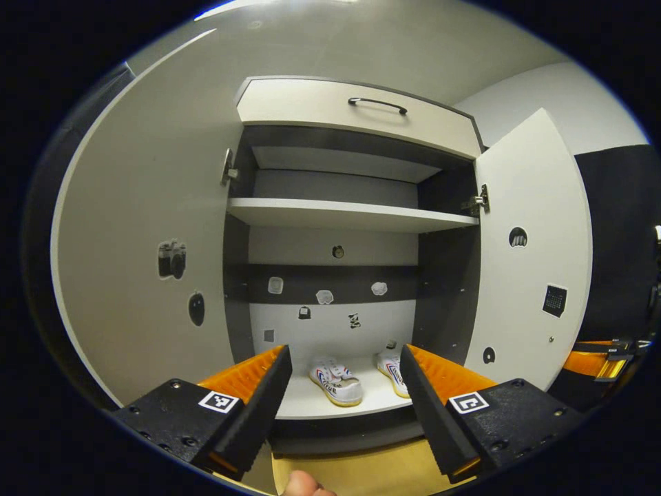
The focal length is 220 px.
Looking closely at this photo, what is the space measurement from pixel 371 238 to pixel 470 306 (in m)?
0.342

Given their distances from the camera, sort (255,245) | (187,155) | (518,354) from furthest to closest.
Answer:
(255,245)
(518,354)
(187,155)

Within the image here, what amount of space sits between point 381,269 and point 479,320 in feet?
1.064

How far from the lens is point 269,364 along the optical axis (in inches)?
4.52

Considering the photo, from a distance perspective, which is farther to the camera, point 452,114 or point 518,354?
point 452,114

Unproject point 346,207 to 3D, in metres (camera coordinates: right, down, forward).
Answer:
(0.026, -0.077, 0.359)

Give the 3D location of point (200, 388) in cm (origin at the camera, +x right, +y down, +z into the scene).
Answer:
(-6.1, 7.1, 6.7)

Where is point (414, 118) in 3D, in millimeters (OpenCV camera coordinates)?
(170, -315, 366)

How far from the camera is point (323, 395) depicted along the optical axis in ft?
1.269

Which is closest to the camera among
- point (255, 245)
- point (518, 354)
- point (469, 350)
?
point (518, 354)

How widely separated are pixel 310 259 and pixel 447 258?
1.169ft

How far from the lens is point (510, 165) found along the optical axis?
280mm

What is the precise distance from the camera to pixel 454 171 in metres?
0.460

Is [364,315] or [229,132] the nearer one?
[229,132]

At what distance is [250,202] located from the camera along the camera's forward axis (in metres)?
0.331

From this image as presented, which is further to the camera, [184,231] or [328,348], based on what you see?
[328,348]

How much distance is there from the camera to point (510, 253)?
0.970 feet

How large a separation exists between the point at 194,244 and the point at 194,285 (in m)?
0.048

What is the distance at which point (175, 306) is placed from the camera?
149 millimetres

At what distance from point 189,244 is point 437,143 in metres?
0.468

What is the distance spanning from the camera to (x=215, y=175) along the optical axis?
0.801 feet

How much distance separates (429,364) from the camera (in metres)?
0.103

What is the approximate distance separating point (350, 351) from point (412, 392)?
562 mm
